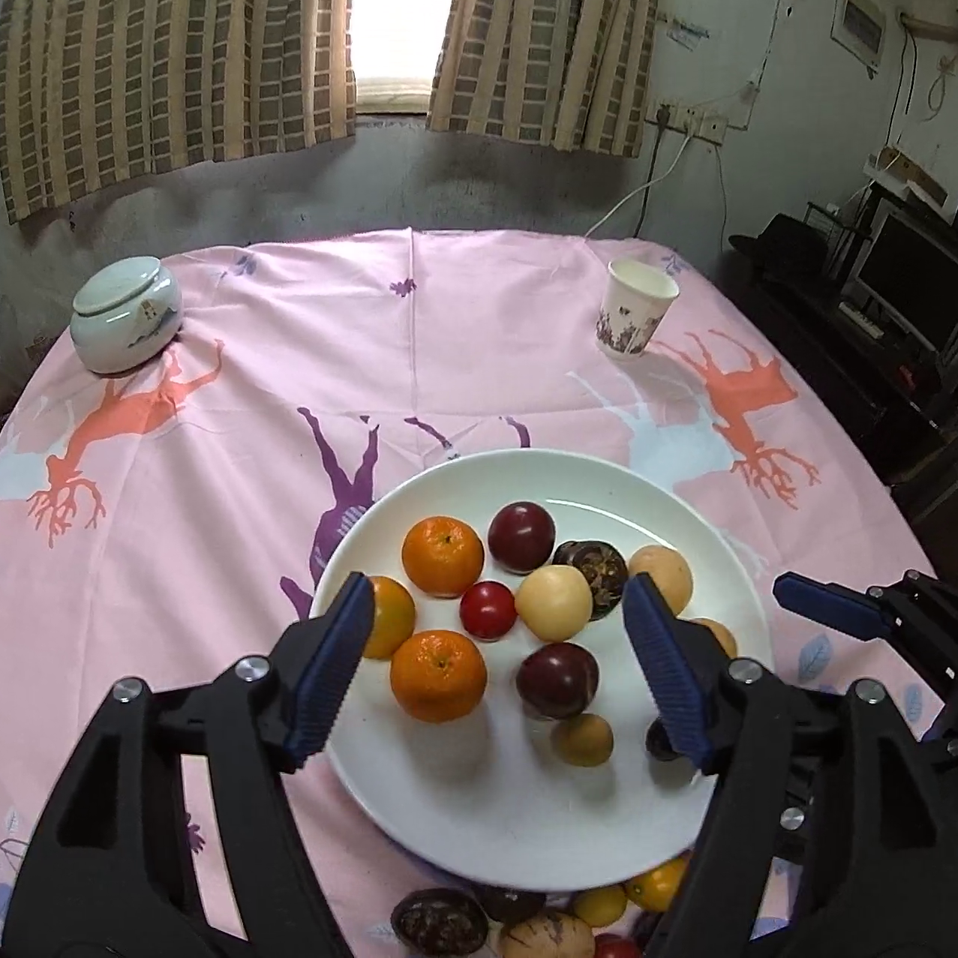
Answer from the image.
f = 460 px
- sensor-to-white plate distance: 296 millimetres
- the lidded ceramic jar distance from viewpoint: 319 millimetres
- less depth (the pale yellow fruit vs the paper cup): the pale yellow fruit
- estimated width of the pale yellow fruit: 37 millimetres
